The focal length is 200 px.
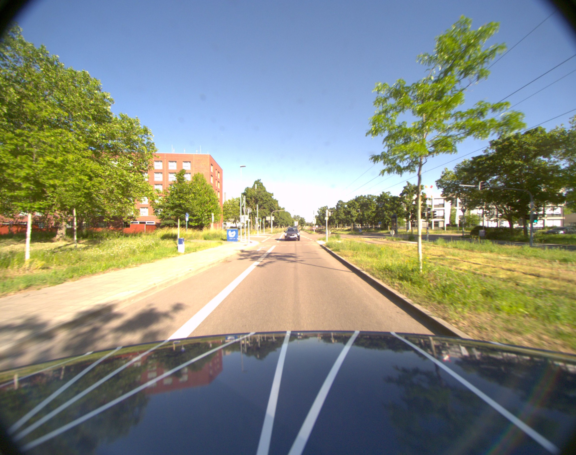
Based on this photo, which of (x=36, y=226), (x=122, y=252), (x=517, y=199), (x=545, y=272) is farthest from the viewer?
(x=36, y=226)

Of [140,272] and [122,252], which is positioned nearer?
[140,272]

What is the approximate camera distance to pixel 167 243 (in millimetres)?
16011

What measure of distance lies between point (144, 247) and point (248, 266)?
24.9 feet

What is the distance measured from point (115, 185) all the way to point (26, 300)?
1663 cm

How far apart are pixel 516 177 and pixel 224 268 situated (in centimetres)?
3288

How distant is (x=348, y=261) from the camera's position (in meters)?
8.39

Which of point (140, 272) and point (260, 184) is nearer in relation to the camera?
point (140, 272)

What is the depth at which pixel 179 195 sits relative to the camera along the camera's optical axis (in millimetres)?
14409

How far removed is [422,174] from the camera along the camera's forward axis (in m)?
5.02

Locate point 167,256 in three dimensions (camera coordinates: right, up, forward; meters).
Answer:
(-6.40, -1.41, 10.59)

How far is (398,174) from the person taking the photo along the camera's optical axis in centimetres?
636

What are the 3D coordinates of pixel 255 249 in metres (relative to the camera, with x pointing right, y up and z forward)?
(-2.74, -1.59, 16.35)

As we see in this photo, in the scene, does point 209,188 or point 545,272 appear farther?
point 209,188

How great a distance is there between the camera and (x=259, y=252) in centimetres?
1438

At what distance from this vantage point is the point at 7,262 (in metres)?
7.20

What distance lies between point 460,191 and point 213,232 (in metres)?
39.8

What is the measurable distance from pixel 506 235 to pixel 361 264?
1161 inches

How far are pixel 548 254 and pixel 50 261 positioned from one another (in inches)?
839

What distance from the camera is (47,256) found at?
8939 mm

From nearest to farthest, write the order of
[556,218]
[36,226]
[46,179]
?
1. [46,179]
2. [36,226]
3. [556,218]

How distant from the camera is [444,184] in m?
31.8

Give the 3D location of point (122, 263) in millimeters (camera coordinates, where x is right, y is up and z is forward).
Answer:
(-6919, -1408, 8379)
